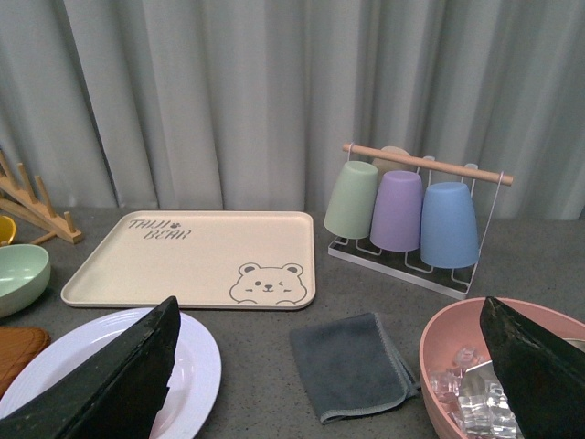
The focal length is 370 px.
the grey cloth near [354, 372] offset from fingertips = 6cm to the right, then 29cm down, then 20cm forward
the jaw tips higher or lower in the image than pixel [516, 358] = higher
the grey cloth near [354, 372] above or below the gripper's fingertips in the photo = below
